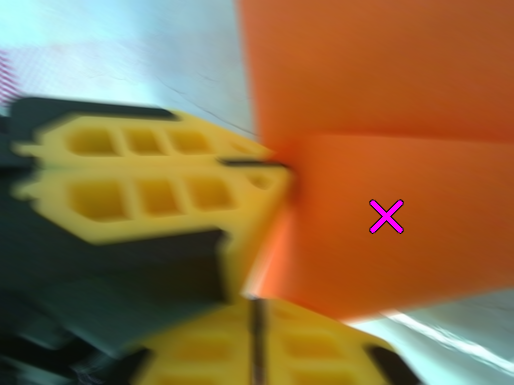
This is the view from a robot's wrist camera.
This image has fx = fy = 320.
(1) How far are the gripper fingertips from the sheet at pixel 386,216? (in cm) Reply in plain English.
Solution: Measured at the fingertips, my distance to the sheet at pixel 386,216 is 4.6 cm.
